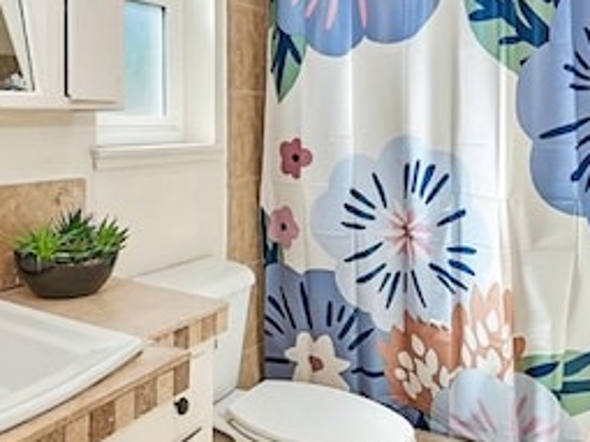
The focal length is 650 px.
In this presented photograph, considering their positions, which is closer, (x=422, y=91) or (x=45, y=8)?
(x=45, y=8)

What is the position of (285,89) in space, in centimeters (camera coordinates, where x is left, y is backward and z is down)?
(4, -219, -45)

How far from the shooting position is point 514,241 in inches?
79.0

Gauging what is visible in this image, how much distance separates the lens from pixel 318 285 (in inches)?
88.3

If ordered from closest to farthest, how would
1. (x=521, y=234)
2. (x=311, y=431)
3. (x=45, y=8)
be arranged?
(x=45, y=8) → (x=311, y=431) → (x=521, y=234)

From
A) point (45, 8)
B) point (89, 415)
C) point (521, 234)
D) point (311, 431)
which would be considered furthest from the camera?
point (521, 234)

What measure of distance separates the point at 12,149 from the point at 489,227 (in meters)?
1.34

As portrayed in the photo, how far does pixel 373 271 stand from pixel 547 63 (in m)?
0.77

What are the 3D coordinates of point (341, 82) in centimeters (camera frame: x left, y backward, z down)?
(-14, -213, -45)

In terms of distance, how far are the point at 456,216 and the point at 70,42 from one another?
125 cm

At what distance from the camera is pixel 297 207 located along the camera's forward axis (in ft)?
7.31

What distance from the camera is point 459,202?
80.4 inches

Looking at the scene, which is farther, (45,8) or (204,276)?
(204,276)

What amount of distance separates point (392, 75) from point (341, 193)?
1.32ft

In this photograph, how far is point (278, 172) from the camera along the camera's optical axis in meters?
2.25

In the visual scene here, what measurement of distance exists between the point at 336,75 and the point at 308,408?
1007 millimetres

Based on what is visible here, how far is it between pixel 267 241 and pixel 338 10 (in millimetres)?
808

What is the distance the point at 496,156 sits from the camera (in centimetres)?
198

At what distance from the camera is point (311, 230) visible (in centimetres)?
222

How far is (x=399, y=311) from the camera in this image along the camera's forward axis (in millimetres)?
2170

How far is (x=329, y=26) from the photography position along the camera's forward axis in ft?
6.94

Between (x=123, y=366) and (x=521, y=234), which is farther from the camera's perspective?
(x=521, y=234)

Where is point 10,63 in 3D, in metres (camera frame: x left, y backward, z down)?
(0.57, -1.18, -0.31)
